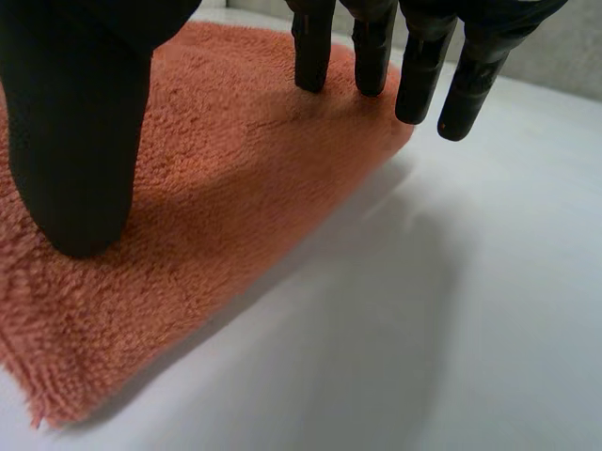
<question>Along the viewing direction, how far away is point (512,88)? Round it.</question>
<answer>Roughly 49 cm.</answer>
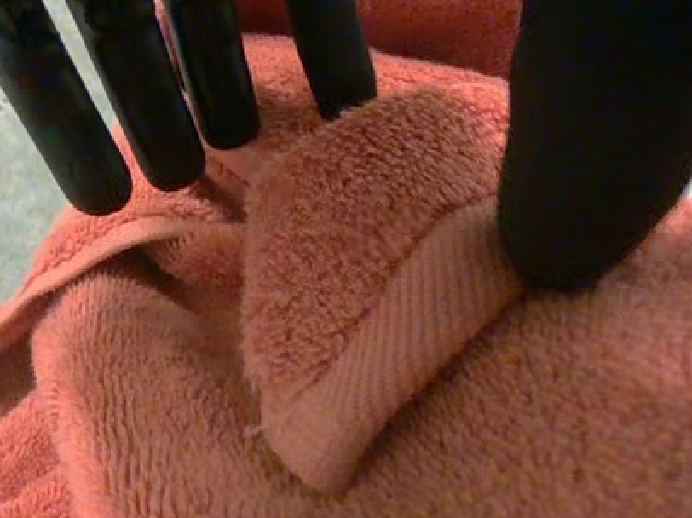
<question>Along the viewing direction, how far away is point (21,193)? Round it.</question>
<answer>Roughly 44 cm.</answer>
